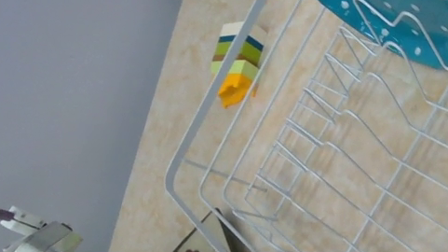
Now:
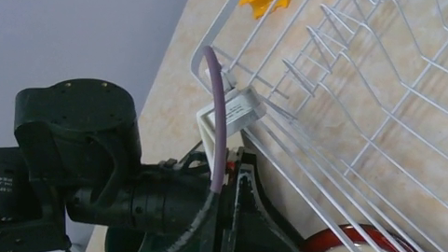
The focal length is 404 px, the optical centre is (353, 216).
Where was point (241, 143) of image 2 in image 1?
[223, 238]
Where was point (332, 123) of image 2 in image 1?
[312, 218]
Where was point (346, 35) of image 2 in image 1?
[318, 126]
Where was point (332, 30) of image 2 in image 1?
[302, 120]
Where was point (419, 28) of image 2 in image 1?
[387, 120]
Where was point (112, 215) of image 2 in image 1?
moved
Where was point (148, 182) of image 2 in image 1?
moved
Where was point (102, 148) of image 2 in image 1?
moved
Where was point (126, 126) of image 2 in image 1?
moved
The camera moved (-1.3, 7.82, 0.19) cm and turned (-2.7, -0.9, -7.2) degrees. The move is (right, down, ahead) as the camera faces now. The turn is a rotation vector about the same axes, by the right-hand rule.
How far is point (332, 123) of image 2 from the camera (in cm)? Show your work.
Same point in image 1: (312, 218)
Lens distortion: small
With the camera's turn undone = (312, 218) rotated by (2.7, 0.9, 7.2) degrees = (320, 194)
Parallax in y = 194 − 123 = 71 px
Pixels from centre = 194 − 216 = -22 px
Depth = (focal length × move down − pixels from centre × move ahead) / parallax = (404 × 7.82 − (-22) × 0.19) / 71 = (3159.28 − (-4.18)) / 71 = 3163.46 / 71 = 44.6 cm
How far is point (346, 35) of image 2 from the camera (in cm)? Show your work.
Same point in image 1: (318, 126)
Lens distortion: small
With the camera's turn undone = (318, 126) rotated by (2.7, 0.9, 7.2) degrees = (337, 103)
Parallax in y = 103 − 35 = 68 px
Pixels from centre = 103 − 216 = -113 px
Depth = (focal length × move down − pixels from centre × move ahead) / parallax = (404 × 7.82 − (-113) × 0.19) / 68 = (3159.28 − (-21.47)) / 68 = 3180.75 / 68 = 46.8 cm
